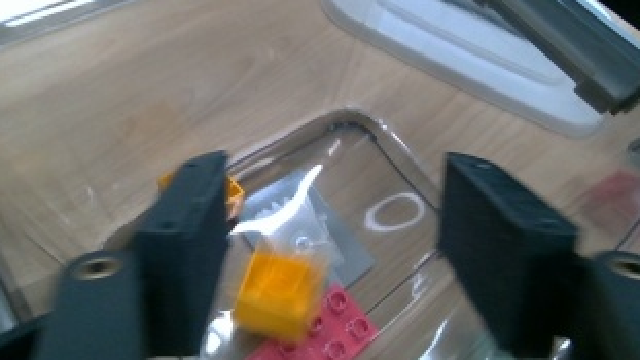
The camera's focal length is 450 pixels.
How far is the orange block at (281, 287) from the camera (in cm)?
20.1
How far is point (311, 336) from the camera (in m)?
0.209
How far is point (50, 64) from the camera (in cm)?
14.1
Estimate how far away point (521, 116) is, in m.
0.328
